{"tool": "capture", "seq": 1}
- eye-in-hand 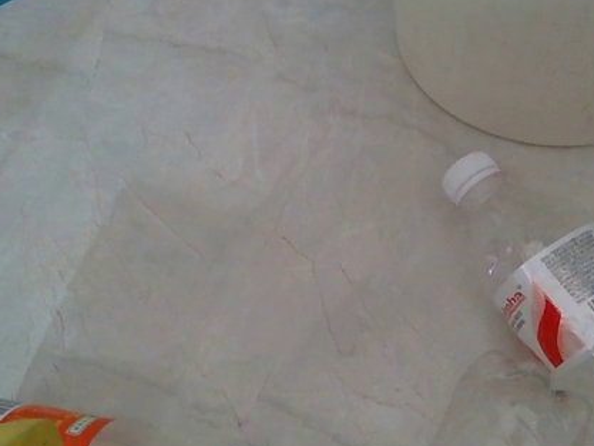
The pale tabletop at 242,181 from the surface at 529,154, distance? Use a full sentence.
The pale tabletop at 242,181 and the surface at 529,154 sit about 18.8 cm from each other.

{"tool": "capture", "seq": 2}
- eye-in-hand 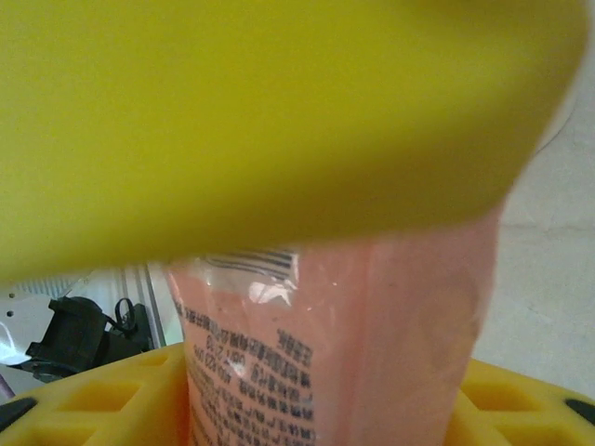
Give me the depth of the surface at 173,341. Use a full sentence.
In this image, the depth of the surface at 173,341 is roughly 48.0 cm.

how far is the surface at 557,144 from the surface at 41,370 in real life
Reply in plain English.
Straight-line distance, the surface at 41,370 to the surface at 557,144: 57.3 cm.

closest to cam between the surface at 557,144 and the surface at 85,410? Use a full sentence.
In this photo, of the surface at 557,144 and the surface at 85,410, the one closer to the camera is the surface at 85,410.

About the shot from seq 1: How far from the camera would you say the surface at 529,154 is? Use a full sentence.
The range from the camera to the surface at 529,154 is 35.3 cm.

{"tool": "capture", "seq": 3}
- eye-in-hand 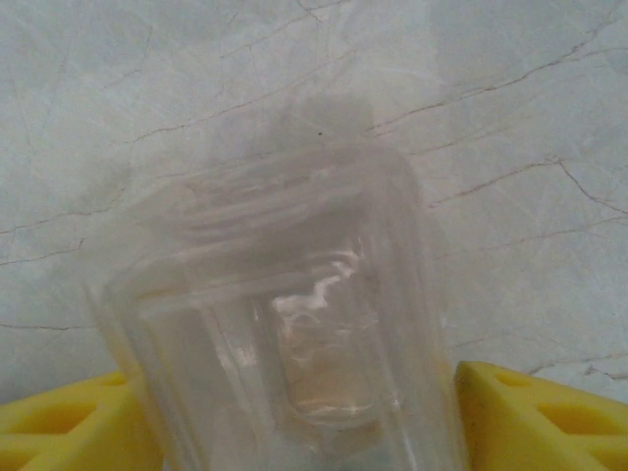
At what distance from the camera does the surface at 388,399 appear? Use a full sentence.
The estimated depth of the surface at 388,399 from the camera is 10.0 cm.

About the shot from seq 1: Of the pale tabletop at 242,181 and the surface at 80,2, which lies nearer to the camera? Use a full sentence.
From the camera's viewpoint, the closer of the pale tabletop at 242,181 and the surface at 80,2 is the pale tabletop at 242,181.

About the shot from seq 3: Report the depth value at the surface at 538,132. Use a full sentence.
Measured from the camera, the surface at 538,132 is 10.6 cm away.

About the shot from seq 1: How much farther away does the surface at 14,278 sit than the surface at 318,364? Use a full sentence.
The camera's distance to the surface at 14,278 is greater than its distance to the surface at 318,364 by 6.0 cm.

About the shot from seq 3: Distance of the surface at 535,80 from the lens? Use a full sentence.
Judging by eye, the surface at 535,80 is 10.3 cm from the camera.

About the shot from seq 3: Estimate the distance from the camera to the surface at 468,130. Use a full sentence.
Seen from the camera, the surface at 468,130 lies at a depth of 10.6 cm.

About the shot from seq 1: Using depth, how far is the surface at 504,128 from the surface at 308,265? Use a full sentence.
The real-world distance between the surface at 504,128 and the surface at 308,265 is approximately 15.2 cm.

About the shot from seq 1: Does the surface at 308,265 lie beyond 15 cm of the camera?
Yes.

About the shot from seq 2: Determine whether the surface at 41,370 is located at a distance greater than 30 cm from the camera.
Yes.

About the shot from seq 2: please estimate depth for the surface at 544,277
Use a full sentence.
The surface at 544,277 appears at a camera distance of 29.1 cm.

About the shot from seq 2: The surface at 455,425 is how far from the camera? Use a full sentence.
Looking through the camera, the surface at 455,425 is about 5.8 cm away.

